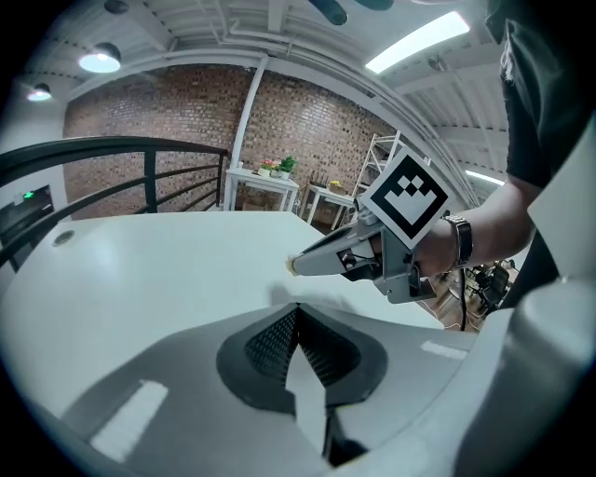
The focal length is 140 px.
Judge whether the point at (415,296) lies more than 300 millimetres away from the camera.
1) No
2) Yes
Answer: 1)
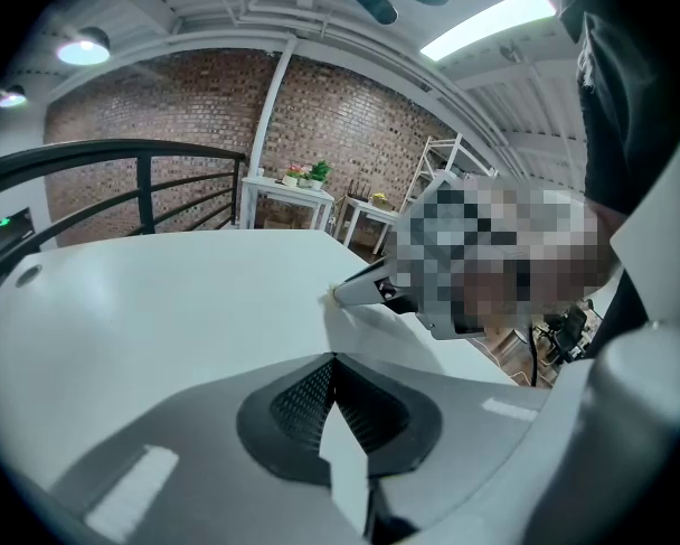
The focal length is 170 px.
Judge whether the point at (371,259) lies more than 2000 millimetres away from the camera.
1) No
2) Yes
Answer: 2)
